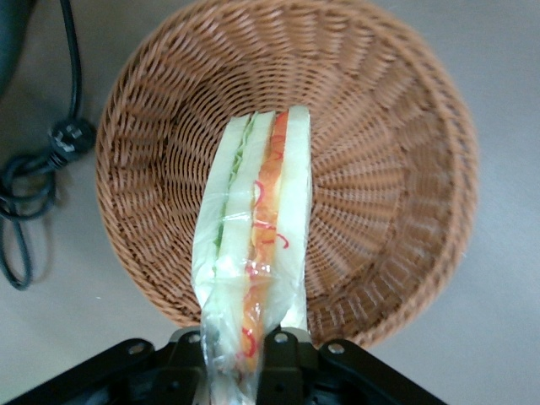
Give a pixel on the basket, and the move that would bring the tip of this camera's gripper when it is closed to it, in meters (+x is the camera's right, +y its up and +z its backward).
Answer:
[380, 152], offset (0.099, 0.096, -0.100)

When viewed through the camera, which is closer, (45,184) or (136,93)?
(136,93)

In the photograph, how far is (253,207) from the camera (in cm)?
14.7

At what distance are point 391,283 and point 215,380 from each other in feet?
0.622

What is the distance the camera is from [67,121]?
0.300 meters

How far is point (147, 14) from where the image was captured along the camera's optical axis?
0.284 m

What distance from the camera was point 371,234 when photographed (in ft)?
0.923

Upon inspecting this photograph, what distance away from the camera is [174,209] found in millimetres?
311

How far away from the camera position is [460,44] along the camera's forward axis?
0.815 feet

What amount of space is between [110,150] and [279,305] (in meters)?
0.208

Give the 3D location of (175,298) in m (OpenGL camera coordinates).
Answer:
(-0.088, -0.083, -0.297)

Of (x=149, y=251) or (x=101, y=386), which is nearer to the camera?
(x=101, y=386)

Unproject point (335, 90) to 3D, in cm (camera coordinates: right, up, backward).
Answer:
(5.0, 9.2, -25.8)

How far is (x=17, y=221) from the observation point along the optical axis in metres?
0.354

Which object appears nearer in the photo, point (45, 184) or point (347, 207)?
point (347, 207)

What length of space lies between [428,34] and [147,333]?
404 mm

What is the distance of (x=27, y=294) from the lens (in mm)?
392

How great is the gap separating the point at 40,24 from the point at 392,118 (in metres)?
0.328

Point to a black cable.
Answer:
(34, 161)
